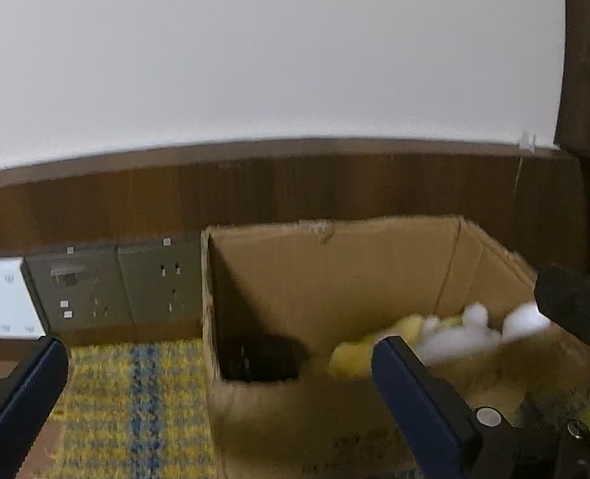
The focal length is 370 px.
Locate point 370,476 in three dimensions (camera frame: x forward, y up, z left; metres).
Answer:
(0.239, -0.179, -0.067)

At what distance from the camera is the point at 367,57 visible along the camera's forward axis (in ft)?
0.982

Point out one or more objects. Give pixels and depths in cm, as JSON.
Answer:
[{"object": "yellow toy", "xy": [350, 356], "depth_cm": 28.0}, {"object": "plaid cloth", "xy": [128, 434], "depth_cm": 25.9}]

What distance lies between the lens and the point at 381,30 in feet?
0.951

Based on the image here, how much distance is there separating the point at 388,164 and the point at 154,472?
0.314 meters

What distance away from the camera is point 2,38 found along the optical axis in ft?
0.645

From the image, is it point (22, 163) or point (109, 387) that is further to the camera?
point (109, 387)

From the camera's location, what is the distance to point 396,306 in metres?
0.343

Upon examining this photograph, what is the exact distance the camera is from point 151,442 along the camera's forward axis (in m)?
0.258

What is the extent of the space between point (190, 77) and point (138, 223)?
0.125 m

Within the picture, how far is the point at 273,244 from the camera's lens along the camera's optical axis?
0.281 metres

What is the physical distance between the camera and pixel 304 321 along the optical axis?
32.5 centimetres

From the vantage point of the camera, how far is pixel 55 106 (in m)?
0.241

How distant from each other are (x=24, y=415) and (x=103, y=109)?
26.1cm

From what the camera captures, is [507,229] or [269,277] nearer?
[269,277]

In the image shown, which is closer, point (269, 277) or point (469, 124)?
point (269, 277)

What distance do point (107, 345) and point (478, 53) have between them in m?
0.487

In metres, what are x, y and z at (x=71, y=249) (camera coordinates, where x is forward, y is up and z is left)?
(0.263, -0.009, 0.180)
